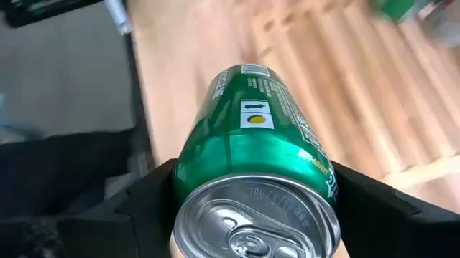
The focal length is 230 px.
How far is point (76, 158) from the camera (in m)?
0.449
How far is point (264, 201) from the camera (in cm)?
7.5
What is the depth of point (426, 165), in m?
0.240
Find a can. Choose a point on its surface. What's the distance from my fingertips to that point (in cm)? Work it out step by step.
Where the fingertips would meet: pixel (256, 168), depth ≈ 10.9 cm
Can: pixel (254, 175), depth ≈ 7.2 cm
Ahead = object depth - fingertip depth = 7.2 - 10.9 = -3.7 cm
Right of the fingertips ≈ -0.4 cm
Down from the fingertips ≈ -0.4 cm
Distance = √(ahead² + right² + down²) = √((-3.7)² + (-0.4)² + (-0.4)²) = 3.7 cm
